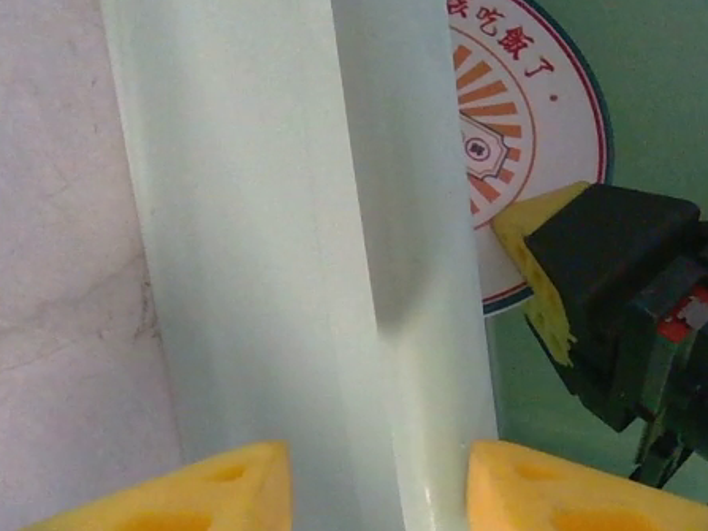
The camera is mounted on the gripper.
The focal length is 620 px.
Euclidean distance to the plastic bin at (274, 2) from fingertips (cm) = 10
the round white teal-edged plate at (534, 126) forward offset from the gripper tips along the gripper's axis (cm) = 20
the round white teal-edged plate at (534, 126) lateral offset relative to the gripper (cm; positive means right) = 7
